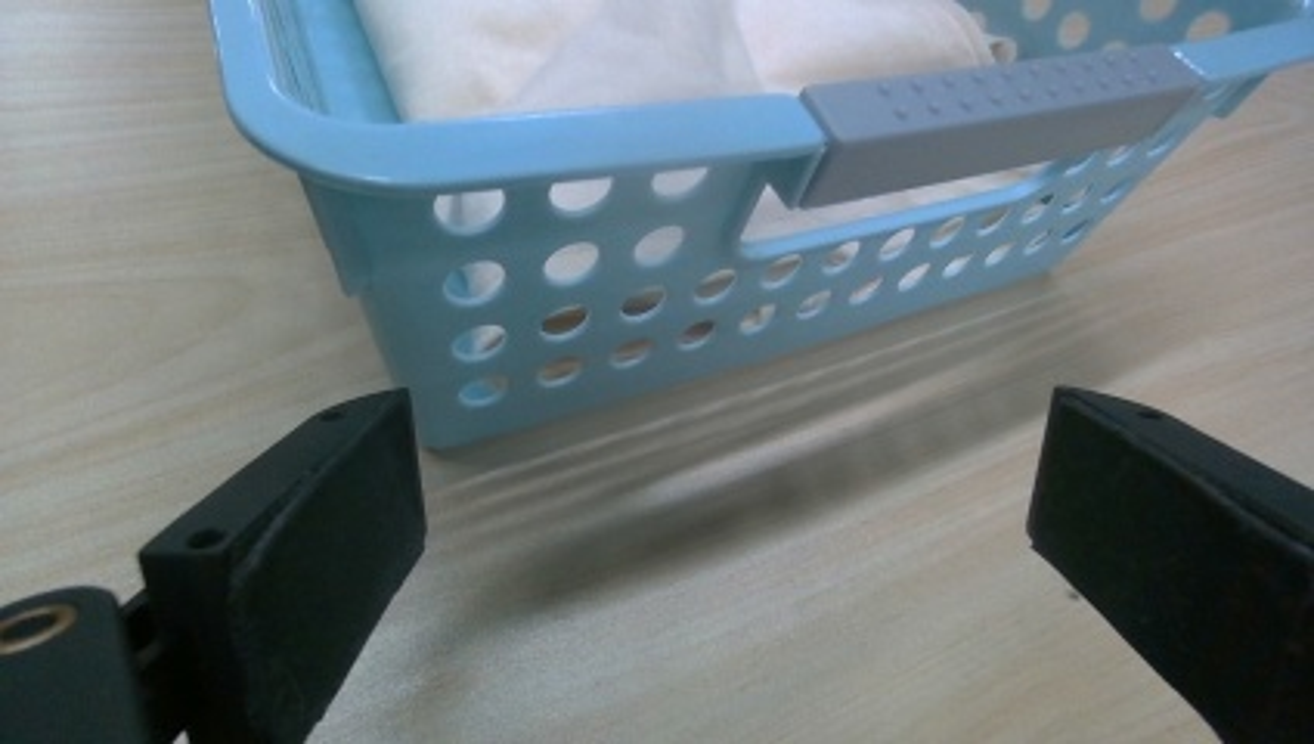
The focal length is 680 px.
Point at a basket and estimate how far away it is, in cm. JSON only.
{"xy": [630, 302], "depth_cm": 12.7}
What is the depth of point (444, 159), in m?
0.071
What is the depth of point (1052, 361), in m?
0.189
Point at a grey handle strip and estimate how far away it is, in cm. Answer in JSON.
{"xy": [937, 128], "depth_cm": 9.3}
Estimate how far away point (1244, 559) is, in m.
0.063
